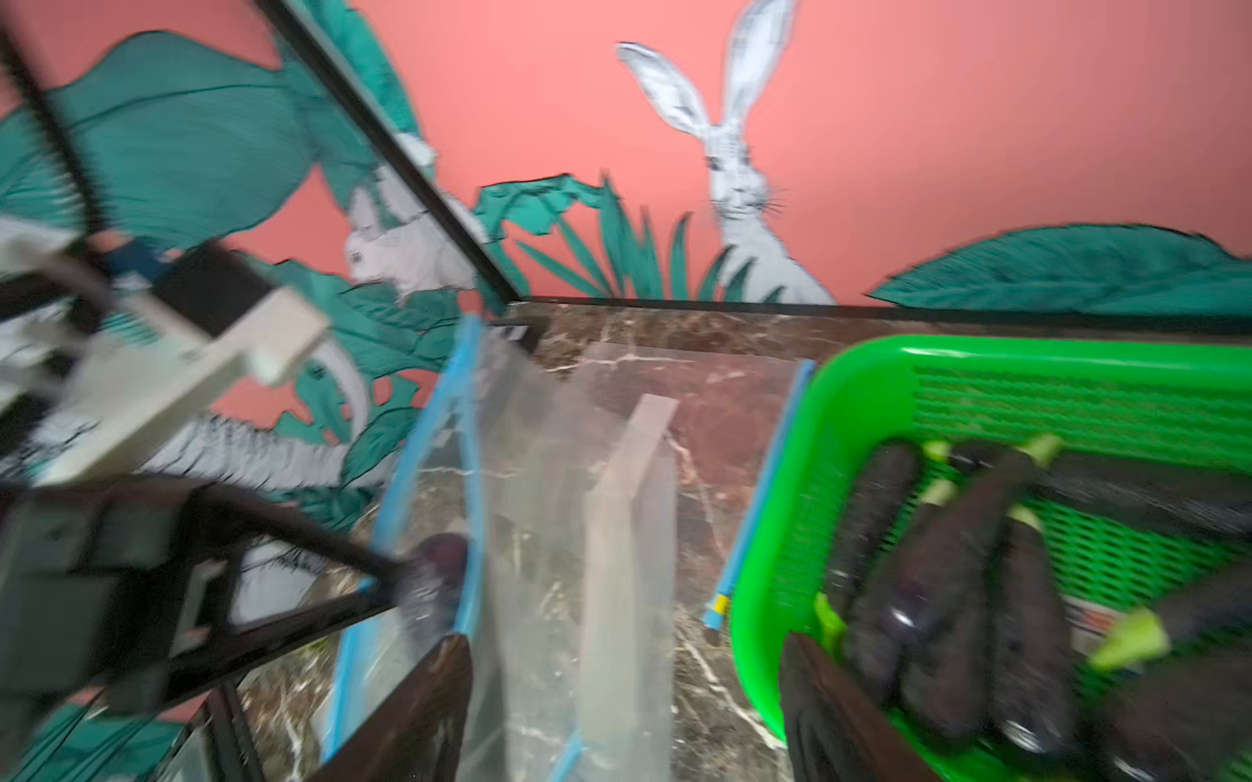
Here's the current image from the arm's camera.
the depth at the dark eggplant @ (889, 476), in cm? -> 32.7
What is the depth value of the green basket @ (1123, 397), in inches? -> 10.3
